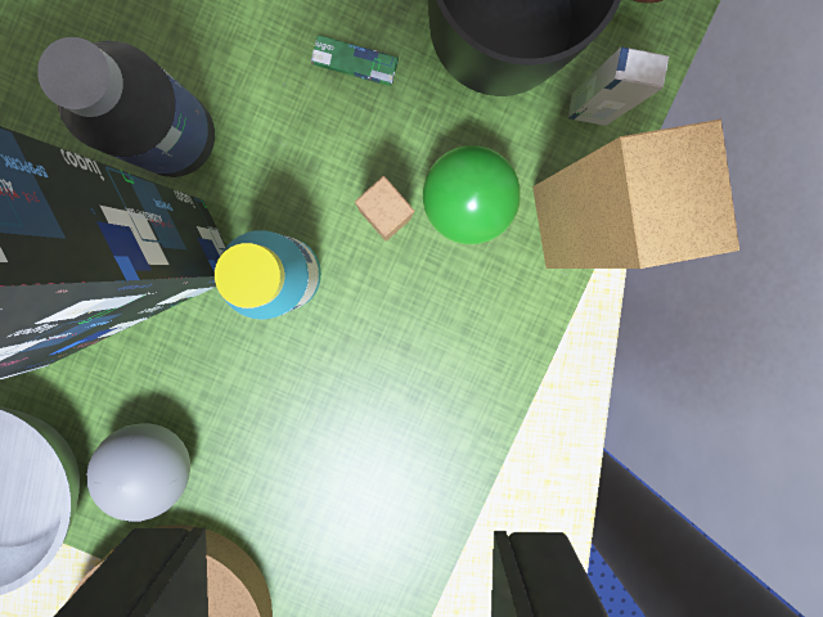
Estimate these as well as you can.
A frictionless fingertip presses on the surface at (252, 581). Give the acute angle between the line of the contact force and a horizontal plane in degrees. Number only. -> 1
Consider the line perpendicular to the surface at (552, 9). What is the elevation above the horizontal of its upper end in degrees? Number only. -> 90
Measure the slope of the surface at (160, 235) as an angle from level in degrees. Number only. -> 90
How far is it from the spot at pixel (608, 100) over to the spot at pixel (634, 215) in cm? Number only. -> 13
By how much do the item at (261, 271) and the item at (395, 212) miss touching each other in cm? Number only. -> 4
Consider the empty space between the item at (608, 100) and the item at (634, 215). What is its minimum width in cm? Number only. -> 3
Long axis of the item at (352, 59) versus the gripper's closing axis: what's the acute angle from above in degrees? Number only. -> 14
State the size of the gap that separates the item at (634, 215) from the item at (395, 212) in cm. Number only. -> 8
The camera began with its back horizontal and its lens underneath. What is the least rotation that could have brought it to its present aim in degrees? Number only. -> 4
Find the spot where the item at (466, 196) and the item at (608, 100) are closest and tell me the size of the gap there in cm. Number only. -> 5
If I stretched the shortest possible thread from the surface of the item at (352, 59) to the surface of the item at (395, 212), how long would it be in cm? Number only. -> 6
